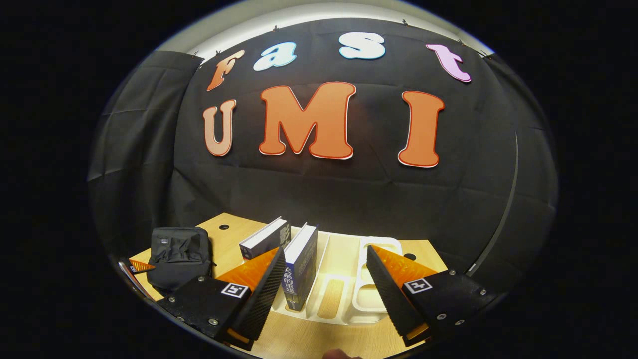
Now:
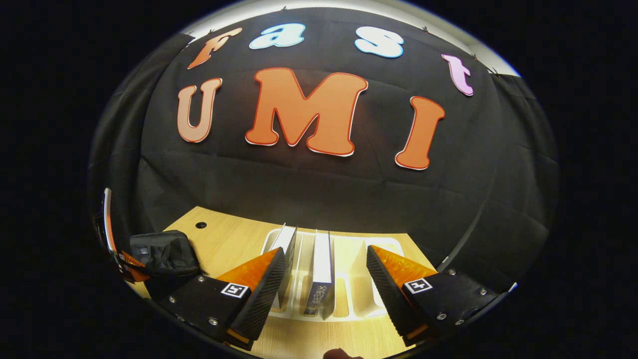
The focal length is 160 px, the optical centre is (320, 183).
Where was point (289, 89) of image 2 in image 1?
[289, 104]
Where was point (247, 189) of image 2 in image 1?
[266, 195]
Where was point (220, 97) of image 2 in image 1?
[236, 116]
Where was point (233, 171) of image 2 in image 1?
[252, 179]
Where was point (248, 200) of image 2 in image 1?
[267, 205]
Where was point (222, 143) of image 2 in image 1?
[242, 156]
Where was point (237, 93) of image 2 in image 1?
[249, 112]
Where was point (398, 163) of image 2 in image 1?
[403, 162]
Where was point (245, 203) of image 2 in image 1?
[265, 208]
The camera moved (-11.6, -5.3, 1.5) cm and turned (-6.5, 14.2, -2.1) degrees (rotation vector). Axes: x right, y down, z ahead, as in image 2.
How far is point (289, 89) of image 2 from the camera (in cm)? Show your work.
Match in image 1: (289, 104)
Lens distortion: too large to triangulate
Estimated depth ≈ 40.2 cm
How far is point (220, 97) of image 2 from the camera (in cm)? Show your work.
Match in image 1: (236, 116)
Lens distortion: too large to triangulate
Estimated depth ≈ 41.2 cm
